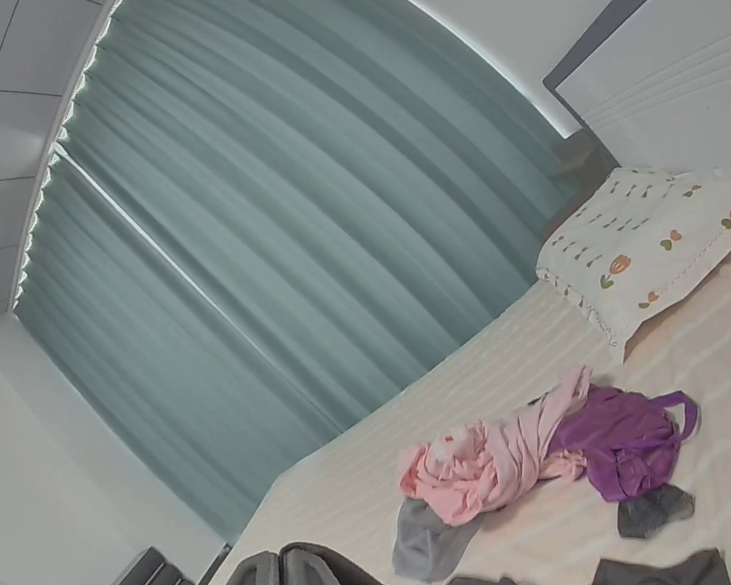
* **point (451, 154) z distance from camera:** 154 cm
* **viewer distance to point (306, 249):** 172 cm
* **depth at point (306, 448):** 198 cm
